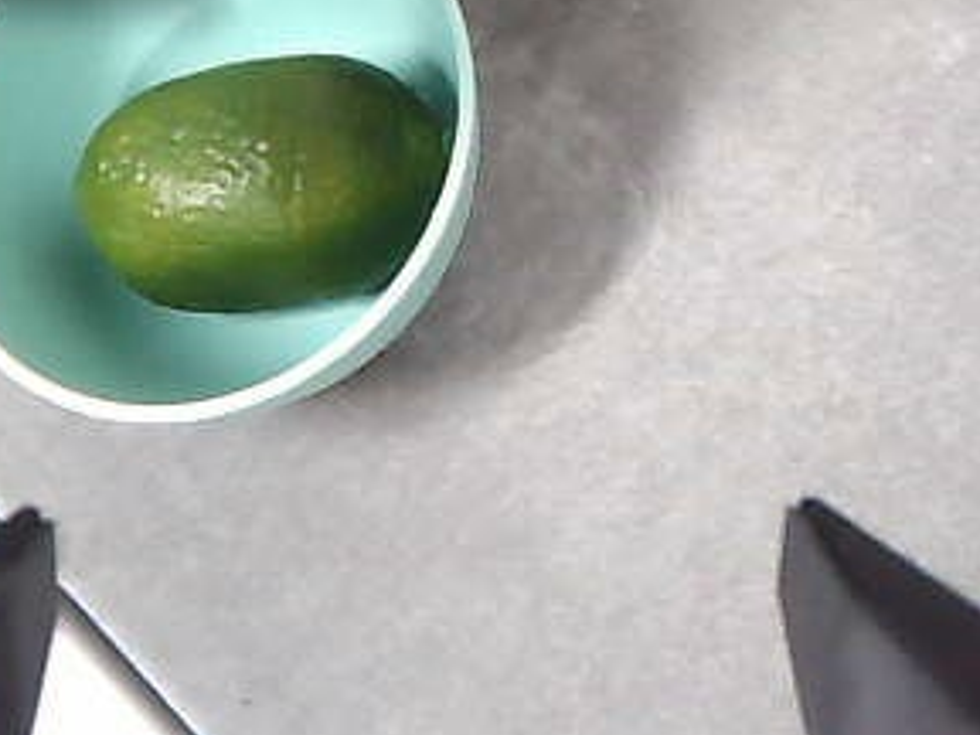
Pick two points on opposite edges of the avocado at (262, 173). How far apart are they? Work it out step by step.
Real size ≈ 5.3 cm
Endpoints: (262, 59), (262, 311)
Apparent size = 311 - 59 = 252 px
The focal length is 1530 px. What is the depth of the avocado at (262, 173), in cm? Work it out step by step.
Depth = focal length · real size / apparent size = 1530 · 5.3 / 252 = 32.2 cm
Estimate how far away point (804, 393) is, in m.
0.312
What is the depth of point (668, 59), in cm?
34.3
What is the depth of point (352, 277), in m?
0.318
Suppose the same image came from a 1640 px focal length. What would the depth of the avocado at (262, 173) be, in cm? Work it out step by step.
Depth = focal length · real size / apparent size = 1640 · 5.3 / 252 = 34.5 cm
